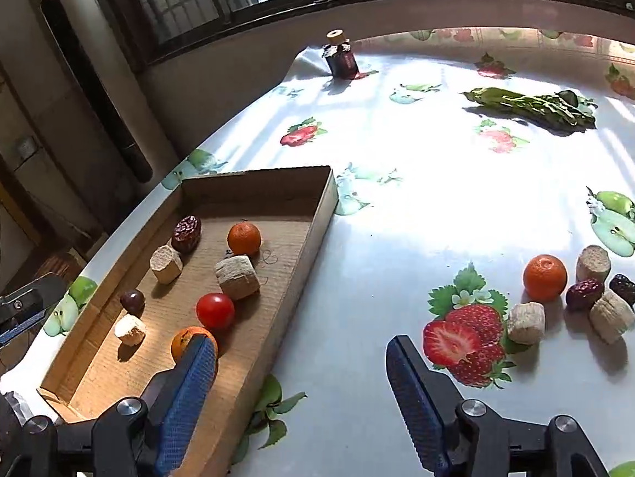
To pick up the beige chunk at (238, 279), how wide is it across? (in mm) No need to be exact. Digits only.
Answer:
29
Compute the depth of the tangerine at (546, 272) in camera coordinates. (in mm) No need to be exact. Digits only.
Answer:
172
